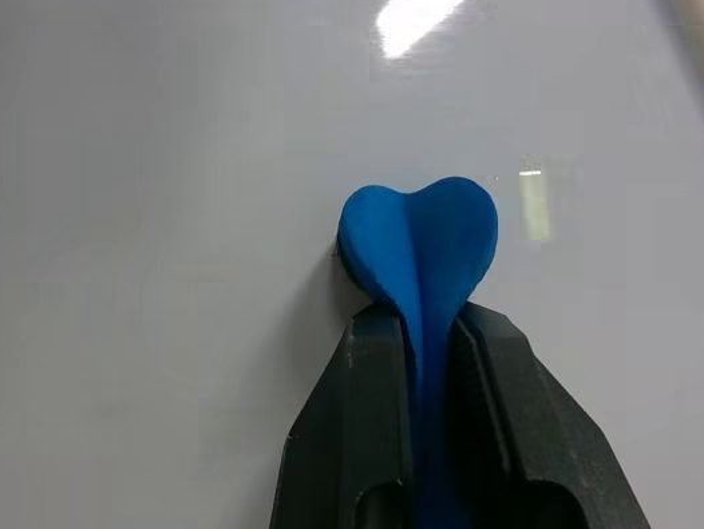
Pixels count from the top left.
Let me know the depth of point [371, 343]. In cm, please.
About 7.4 cm.
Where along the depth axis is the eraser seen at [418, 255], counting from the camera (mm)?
About 96 mm.
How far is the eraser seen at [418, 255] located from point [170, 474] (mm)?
About 59 mm.
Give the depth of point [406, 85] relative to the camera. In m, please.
About 0.124 m.
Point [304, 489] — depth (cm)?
About 6.0 cm.
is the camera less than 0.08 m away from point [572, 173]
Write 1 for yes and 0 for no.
0
